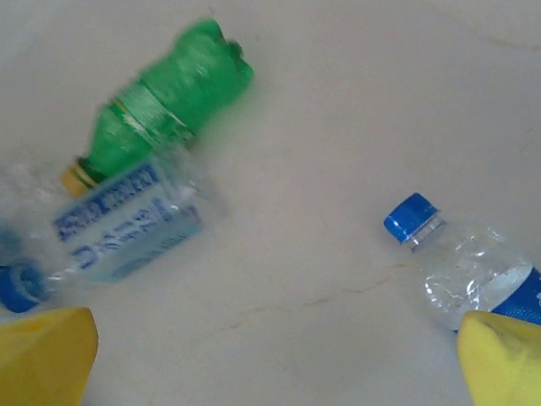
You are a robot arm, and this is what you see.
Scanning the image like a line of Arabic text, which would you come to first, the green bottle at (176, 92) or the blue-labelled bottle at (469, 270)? The blue-labelled bottle.
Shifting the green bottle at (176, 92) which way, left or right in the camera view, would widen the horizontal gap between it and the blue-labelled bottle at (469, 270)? Left.
